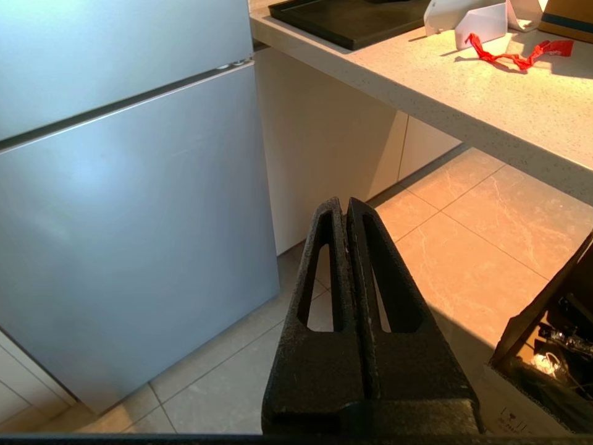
how far is the surface at (x=447, y=240) from the surface at (x=511, y=61) in real life
In inches, please. Digits only.
35.3

Depth of the surface at (x=395, y=26) from the viewer, in inches? Digits only.
27.8

Looking at this photo, is the surface at (x=447, y=240) or the surface at (x=120, y=316) farther from where the picture was taken?
surface at (x=447, y=240)

52 inches — is the surface at (x=156, y=327) closer than that to the camera? Write 1 for yes and 0 for no.
1

camera to the surface at (x=511, y=61) longer than camera to the surface at (x=131, y=387)? Write 1 for yes and 0 for no.
0

